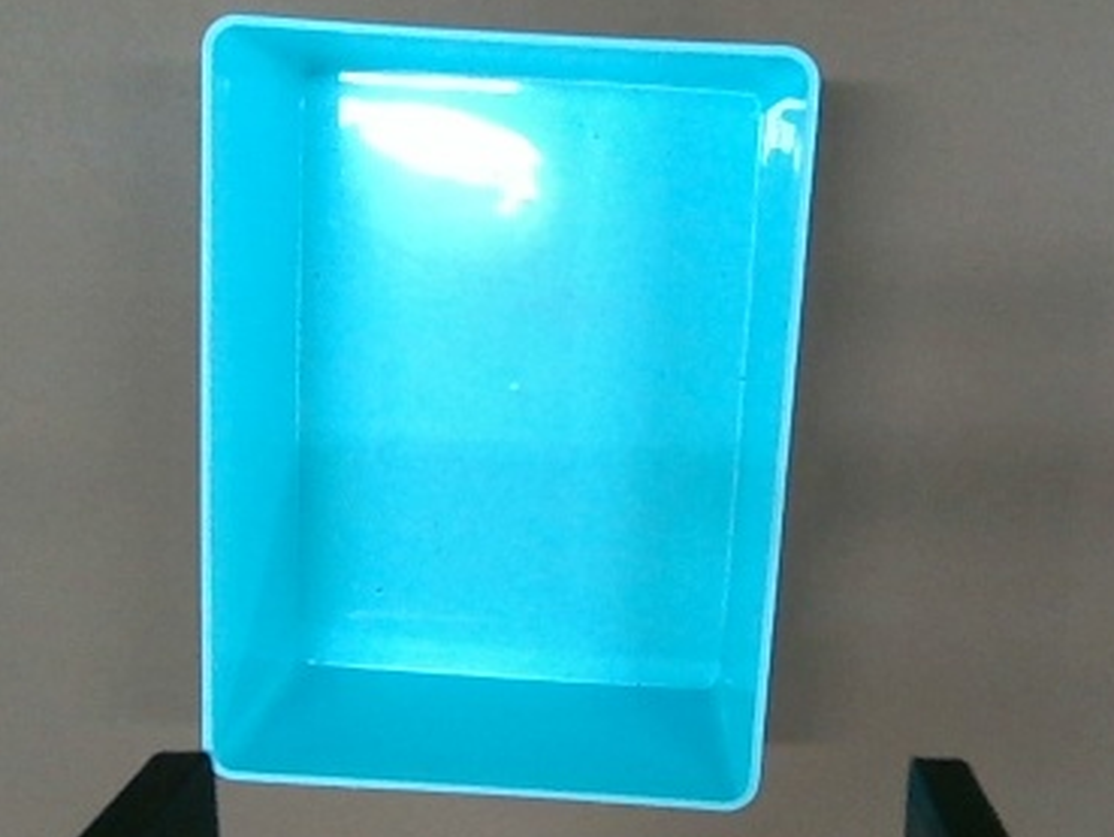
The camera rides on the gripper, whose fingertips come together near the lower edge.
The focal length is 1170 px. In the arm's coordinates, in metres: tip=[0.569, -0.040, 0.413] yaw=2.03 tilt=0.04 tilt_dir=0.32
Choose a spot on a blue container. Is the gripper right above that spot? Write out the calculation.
Blue container: at (499, 261)
Where the gripper would land: (619, 398)
Offset right in the picture ≈ -0.056 m
Offset up in the picture ≈ 0.069 m
Picture right, in the arm's axes = (cos(yaw), sin(yaw)) = (cos(2.03), sin(2.03)) = (-0.443, 0.896)
Picture up, in the arm's axes = (-sin(yaw), cos(yaw)) = (-0.896, -0.443)
Move = offset right × picture right + offset up × picture up = -0.056 × (-0.443, 0.896) + 0.069 × (-0.896, -0.443) = (-0.037, -0.081) m
Goal = tip + move = (0.569, -0.040) + (-0.037, -0.081) = (0.532, -0.121) m
Length of the move = √((-0.037)² + (-0.081)²) = 0.089 m
Lined up (within 0.02 m)? 0.089 ≥ 0.02, so no
